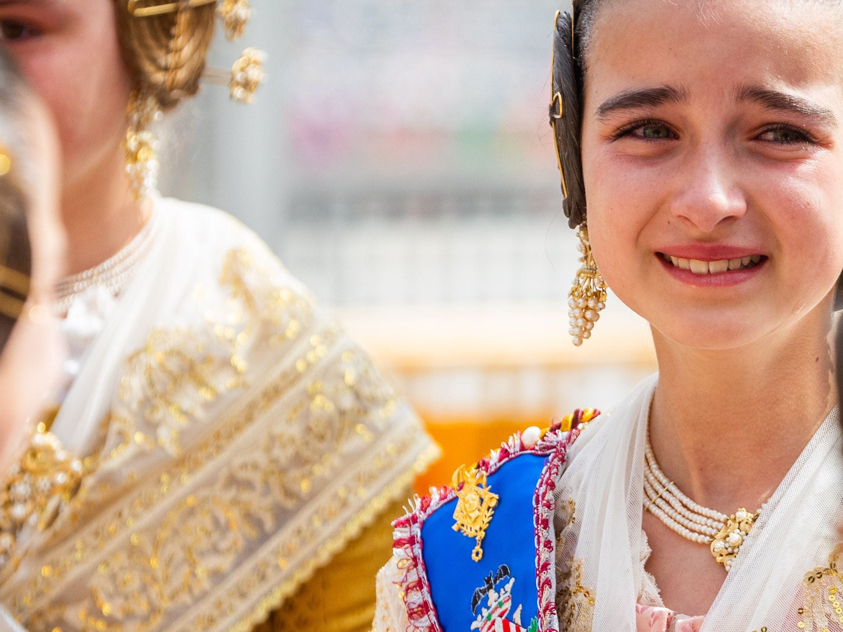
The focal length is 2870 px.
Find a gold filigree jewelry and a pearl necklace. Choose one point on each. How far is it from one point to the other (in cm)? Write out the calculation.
Gold filigree jewelry: pixel (26, 501), depth ≈ 147.6 cm
Pearl necklace: pixel (695, 514), depth ≈ 137.9 cm
Gap across the image ≈ 34.1 cm
Depth gap = 147.6 − 137.9 = 9.7 cm
Total distance = √(gap across the image² + depth gap²) = √(34.1² + 9.7²) = 35.5 cm
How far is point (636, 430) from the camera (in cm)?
142.1
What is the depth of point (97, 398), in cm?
149.5
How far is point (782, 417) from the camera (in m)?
1.380
